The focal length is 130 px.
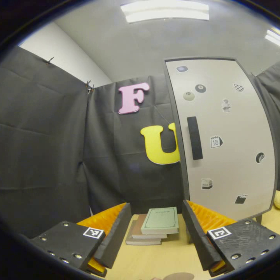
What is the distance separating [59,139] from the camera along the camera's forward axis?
820mm

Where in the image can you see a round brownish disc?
(179, 276)

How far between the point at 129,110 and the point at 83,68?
1.467m

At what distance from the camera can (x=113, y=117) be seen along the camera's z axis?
105.6cm

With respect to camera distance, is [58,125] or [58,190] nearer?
[58,190]

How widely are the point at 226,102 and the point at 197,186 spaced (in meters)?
0.382

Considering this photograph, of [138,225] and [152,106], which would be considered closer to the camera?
[138,225]

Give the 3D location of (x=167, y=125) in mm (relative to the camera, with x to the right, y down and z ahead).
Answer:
(205, -127, 924)

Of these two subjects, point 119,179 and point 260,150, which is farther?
point 119,179

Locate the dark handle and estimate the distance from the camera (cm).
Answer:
(194, 138), 38.2 cm

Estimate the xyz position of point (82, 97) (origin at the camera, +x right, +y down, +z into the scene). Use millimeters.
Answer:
(-607, -490, 1114)

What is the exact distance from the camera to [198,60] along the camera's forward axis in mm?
450

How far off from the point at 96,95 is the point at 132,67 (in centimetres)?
165.2

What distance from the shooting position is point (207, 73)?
0.421m

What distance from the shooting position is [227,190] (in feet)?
1.092

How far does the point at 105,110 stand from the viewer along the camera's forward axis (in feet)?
3.584

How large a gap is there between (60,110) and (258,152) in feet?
4.207

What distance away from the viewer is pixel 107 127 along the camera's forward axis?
103.2 centimetres

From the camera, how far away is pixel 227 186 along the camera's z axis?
0.335 meters
